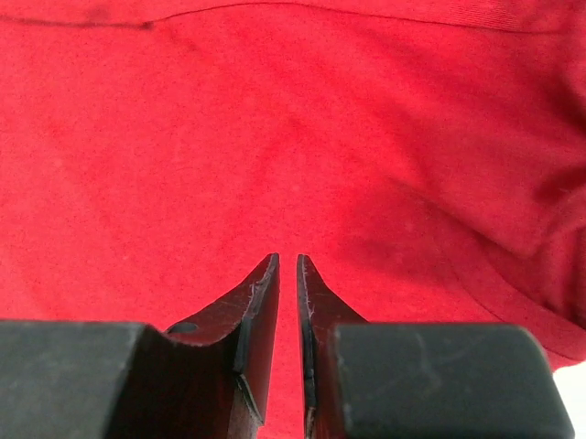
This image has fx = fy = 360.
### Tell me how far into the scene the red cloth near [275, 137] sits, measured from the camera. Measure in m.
0.171 m or so.

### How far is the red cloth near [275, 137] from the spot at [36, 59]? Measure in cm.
Just about 12.2 cm.

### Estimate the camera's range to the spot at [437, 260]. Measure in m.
Looks like 0.181 m.

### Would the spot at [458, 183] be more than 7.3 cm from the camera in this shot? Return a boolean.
True

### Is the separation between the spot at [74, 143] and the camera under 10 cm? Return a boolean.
False

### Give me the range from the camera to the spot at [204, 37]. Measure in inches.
It's 6.3 in away.

